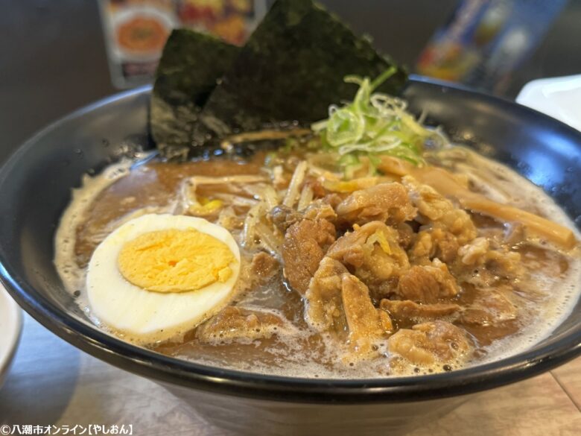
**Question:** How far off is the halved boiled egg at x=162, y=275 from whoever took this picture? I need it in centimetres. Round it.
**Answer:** 24

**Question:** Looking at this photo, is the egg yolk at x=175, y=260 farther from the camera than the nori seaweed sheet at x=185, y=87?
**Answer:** No.

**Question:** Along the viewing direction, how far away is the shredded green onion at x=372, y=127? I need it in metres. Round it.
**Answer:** 0.31

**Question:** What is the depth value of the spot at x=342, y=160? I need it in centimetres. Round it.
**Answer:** 31

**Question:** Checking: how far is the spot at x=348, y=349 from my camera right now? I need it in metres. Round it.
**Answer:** 0.23

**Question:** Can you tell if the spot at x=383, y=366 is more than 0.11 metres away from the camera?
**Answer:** Yes.

